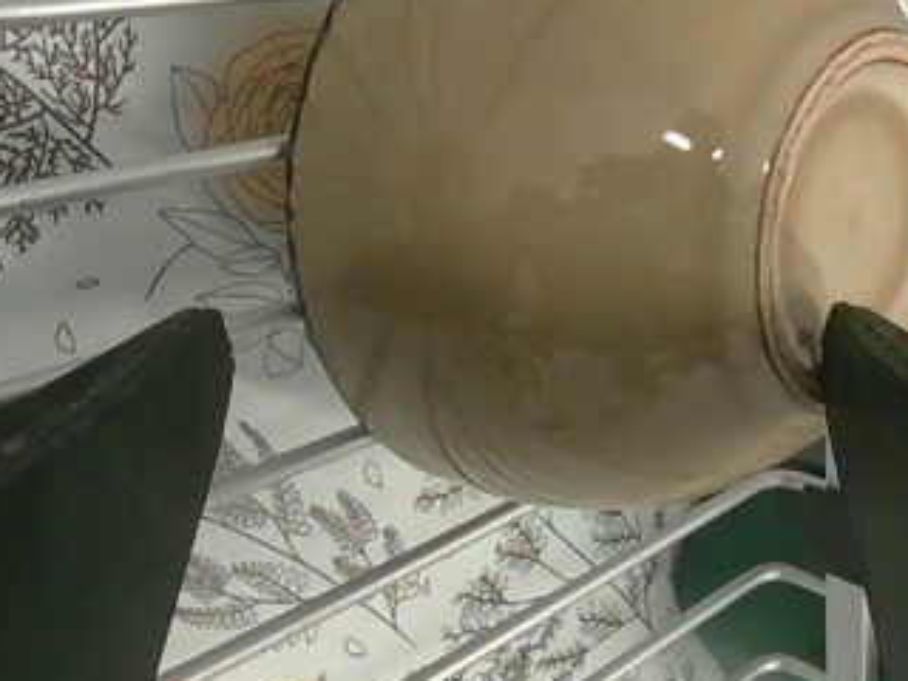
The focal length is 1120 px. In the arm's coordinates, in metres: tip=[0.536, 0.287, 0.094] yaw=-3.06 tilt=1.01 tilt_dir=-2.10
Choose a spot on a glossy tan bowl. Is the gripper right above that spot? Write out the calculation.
Glossy tan bowl: at (622, 117)
Going straight down, the gripper lands at: (521, 331)
Offset right in the image ~ 0.000 m
Offset up in the image ~ 0.029 m
Image right, in the arm's axes = (cos(yaw), sin(yaw)) = (cos(-3.06), sin(-3.06)) = (-0.997, -0.082)
Image up, in the arm's axes = (-sin(yaw), cos(yaw)) = (0.082, -0.997)
Move = offset right * image right + offset up * image up = 0.000 * (-0.997, -0.082) + 0.029 * (0.082, -0.997) = (0.002, -0.029) m
Goal = tip + move = (0.536, 0.287) + (0.002, -0.029) = (0.538, 0.258) m
Length of the move = sqrt(0.002**2 + (-0.029)**2) = 0.029 m
Lined up (within 0.02 m)? 0.029 >= 0.02, so no
